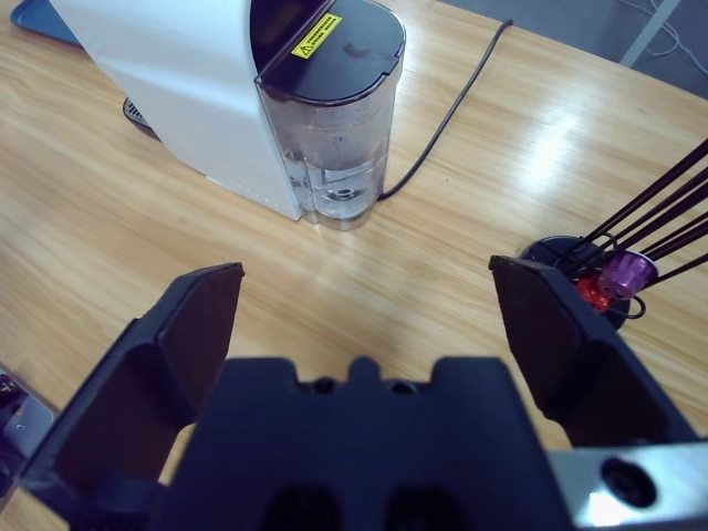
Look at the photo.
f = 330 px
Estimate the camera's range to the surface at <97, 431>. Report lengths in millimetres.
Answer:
62 millimetres
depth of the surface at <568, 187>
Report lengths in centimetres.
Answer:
37.2 centimetres
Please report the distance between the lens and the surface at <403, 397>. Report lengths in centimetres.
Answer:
5.6 centimetres
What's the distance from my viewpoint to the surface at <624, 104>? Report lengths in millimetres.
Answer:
415 millimetres
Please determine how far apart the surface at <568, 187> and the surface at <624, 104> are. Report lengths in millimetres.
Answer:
166 millimetres
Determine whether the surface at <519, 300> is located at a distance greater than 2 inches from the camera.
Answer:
yes
